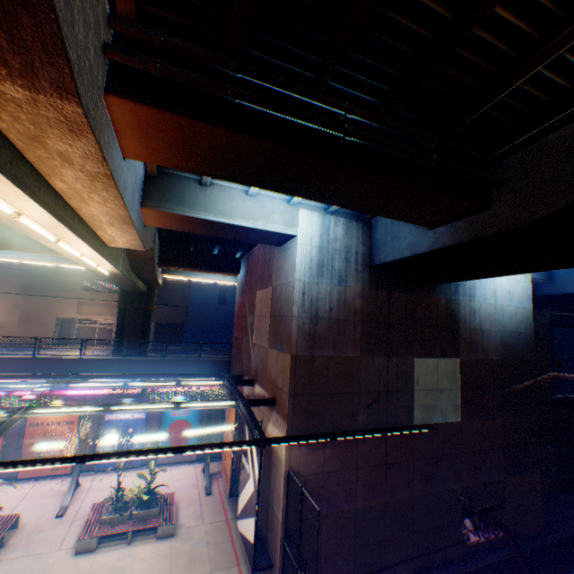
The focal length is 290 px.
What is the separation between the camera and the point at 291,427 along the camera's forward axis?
11008 mm

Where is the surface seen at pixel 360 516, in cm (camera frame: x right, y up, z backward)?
(302, -935, -1171)

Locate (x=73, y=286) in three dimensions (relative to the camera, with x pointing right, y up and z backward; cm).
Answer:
(-2688, 6, -3622)

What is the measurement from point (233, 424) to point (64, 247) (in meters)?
11.4

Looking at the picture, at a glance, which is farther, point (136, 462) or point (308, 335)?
point (136, 462)

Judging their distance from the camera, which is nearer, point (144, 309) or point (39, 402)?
point (39, 402)

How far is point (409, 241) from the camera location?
36.0 ft

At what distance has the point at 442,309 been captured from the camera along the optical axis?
14.4 meters

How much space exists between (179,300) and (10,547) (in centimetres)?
2994

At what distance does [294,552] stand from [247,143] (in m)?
12.7

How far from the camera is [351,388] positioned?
1211 cm

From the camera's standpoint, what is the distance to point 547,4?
4.70 metres

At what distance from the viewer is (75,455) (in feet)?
23.7

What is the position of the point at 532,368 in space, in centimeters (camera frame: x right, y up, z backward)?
(1410, -467, -1650)

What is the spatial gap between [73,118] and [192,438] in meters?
21.3

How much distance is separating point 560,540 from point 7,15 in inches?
1032

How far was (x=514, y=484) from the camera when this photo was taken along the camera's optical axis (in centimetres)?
1507

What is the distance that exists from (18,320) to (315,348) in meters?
39.8

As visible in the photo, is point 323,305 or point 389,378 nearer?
point 323,305

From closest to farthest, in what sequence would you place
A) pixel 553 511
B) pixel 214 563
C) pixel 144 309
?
pixel 214 563 → pixel 553 511 → pixel 144 309

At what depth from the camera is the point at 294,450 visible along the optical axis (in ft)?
36.0

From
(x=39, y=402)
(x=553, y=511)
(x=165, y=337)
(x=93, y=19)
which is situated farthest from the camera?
(x=165, y=337)

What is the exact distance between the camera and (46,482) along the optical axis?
56.1 feet
